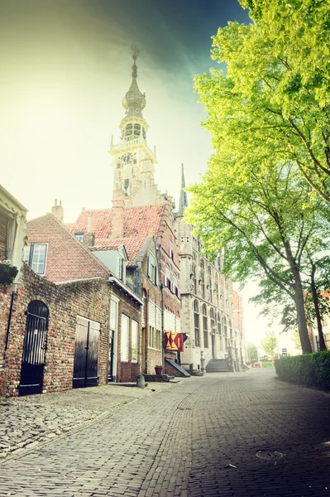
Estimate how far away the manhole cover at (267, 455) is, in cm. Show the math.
Edges: (255, 454), (283, 456)
Physical size ~ 38.6 cm
Apparent size = sqrt((283 - 255)**2 + (456 - 454)**2) = 28 px
Focal length ~ 360 px
Depth = focal length * physical size / apparent size = 360 * 38.6 / 28 = 496.3 cm
